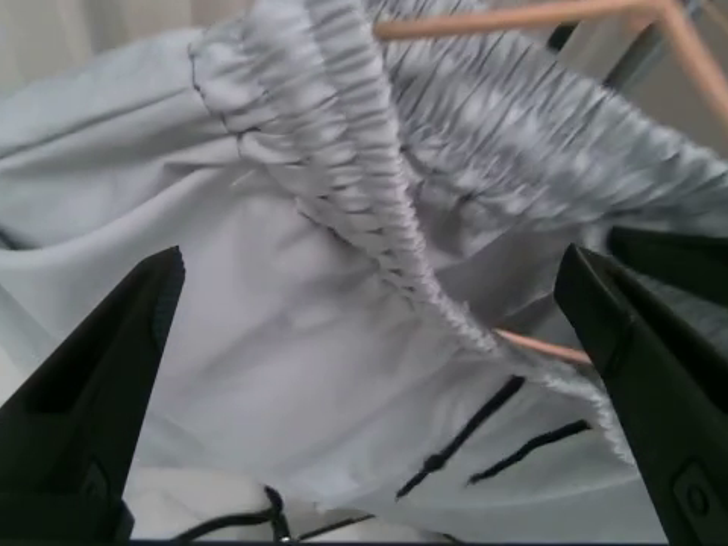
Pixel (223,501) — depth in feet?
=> Its depth is about 3.1 feet.
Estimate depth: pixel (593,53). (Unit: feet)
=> Around 5.4 feet.
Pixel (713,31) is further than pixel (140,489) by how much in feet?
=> It's 1.4 feet farther away.
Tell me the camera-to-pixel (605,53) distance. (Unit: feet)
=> 5.4 feet from the camera.
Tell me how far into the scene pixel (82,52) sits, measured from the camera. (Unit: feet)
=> Roughly 3.6 feet.
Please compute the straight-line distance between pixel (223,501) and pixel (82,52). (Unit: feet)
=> It's about 3.5 feet.
